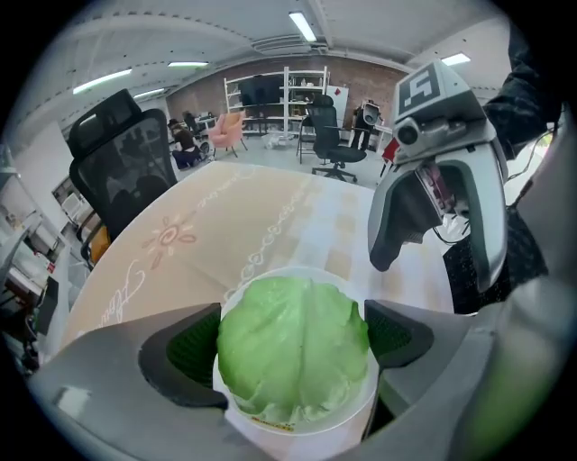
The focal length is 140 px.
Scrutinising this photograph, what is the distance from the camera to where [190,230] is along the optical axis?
18.4cm

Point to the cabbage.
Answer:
(293, 360)

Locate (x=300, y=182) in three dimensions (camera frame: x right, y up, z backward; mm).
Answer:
(21, 107, -280)

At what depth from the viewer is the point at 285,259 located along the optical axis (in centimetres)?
16.0

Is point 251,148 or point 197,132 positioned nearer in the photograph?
point 251,148

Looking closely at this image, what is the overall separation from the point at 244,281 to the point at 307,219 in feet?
0.41

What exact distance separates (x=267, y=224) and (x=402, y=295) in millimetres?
203

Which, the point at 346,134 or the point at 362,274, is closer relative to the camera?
the point at 362,274

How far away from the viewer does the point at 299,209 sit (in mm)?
221

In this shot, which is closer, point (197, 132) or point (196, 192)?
point (196, 192)

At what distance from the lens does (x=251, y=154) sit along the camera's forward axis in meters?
2.54

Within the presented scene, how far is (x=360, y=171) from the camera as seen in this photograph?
6.716ft

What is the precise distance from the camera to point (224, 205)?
0.23 m

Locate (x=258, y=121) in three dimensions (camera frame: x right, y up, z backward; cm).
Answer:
(-96.9, 329.7, -330.6)

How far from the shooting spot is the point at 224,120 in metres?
2.22

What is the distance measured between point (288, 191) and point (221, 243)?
0.16 m

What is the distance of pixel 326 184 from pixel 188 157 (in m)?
3.06

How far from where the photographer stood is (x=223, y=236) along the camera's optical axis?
0.18 metres
